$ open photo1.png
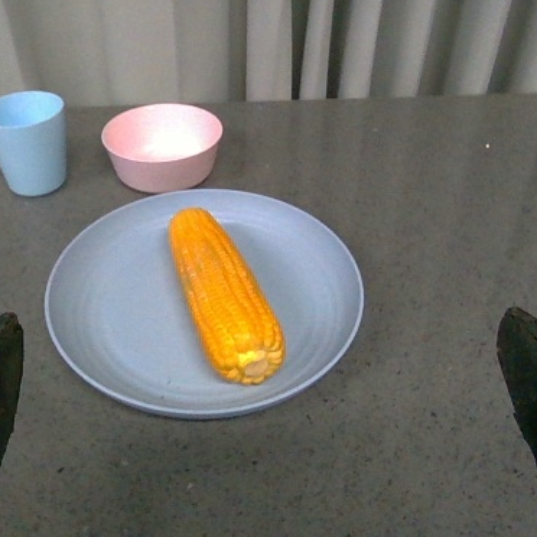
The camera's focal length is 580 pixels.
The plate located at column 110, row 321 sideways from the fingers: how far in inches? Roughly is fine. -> Estimate: 3 inches to the left.
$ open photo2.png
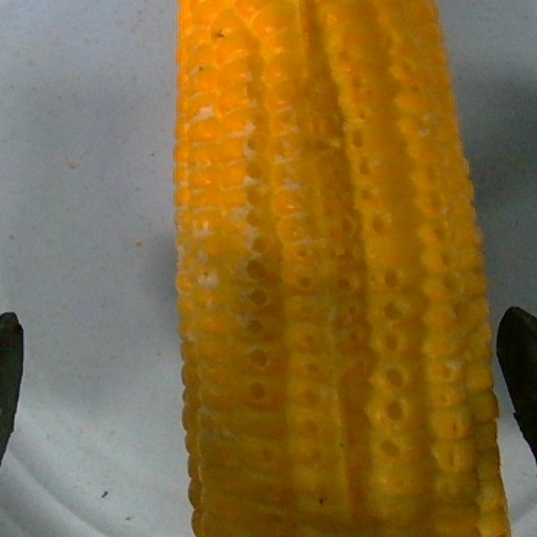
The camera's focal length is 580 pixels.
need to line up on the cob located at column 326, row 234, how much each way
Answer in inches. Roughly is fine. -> Shift 0 inches to the right and 1 inch up.
